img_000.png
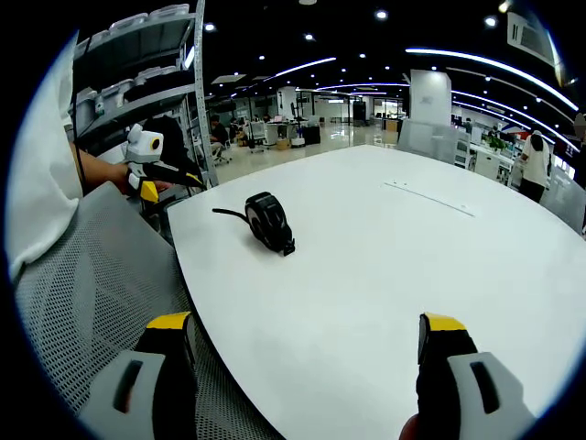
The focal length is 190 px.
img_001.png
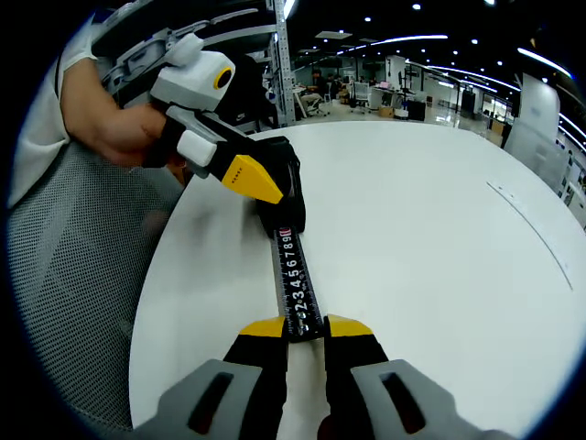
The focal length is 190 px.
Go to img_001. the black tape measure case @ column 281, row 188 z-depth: 166mm.
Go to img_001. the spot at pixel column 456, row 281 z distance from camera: 132mm.
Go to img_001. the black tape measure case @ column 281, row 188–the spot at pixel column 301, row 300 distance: 94mm.
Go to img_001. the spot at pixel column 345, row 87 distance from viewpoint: 4287mm.
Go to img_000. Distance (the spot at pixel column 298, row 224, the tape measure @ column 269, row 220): 106mm.
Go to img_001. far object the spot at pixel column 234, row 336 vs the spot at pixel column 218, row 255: The spot at pixel column 218, row 255.
